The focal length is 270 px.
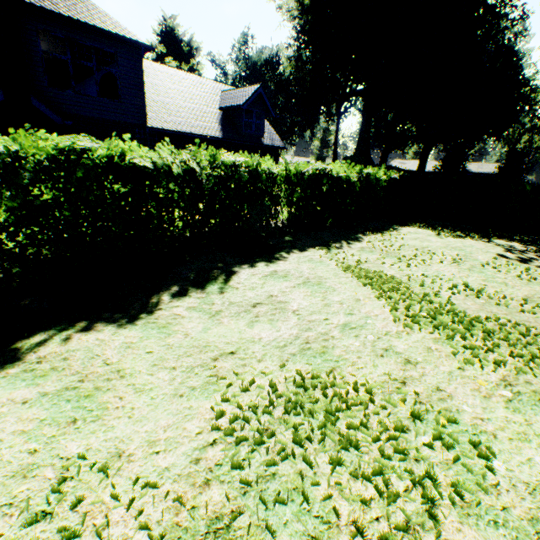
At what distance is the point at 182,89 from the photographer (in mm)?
17672

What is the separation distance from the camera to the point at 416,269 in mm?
7355

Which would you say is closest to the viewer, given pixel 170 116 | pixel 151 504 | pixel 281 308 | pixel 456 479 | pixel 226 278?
pixel 151 504

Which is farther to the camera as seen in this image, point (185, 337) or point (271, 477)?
point (185, 337)

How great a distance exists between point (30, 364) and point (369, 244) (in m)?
8.61

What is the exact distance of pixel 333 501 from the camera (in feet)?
6.61

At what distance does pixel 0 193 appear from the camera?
14.2 feet

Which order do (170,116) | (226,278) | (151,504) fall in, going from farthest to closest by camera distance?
(170,116), (226,278), (151,504)

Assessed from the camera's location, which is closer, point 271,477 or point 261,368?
point 271,477

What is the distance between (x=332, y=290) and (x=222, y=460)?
3521 mm

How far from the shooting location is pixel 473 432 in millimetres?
2629

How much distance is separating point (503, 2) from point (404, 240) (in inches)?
1266

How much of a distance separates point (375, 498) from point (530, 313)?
5.34 m

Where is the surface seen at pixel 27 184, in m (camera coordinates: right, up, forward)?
(-3.94, 1.39, 4.39)

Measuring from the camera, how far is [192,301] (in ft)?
15.8

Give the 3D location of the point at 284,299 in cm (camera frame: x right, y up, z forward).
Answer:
(27, -53, 489)

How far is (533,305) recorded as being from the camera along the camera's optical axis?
5641mm

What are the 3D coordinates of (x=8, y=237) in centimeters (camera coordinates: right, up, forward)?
(-424, 53, 439)

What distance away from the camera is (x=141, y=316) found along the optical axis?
4.27m

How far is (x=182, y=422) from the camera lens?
259cm

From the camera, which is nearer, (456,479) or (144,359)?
(456,479)

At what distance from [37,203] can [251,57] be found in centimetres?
6603

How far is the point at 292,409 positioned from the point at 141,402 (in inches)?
61.1
